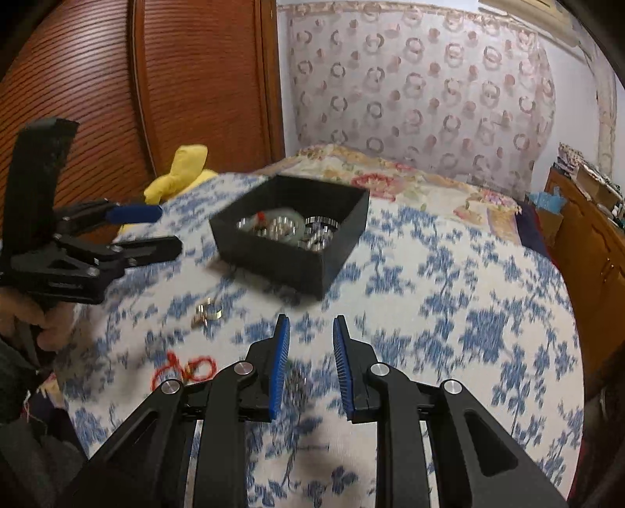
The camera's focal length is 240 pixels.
camera depth of the spot at 308,260: 18.9 centimetres
the spot at 114,196 depth value: 63.0 centimetres
the spot at 105,270 depth estimate: 9.6 centimetres
the spot at 168,437 ↔ the spot at 114,196 distance: 94.2 centimetres
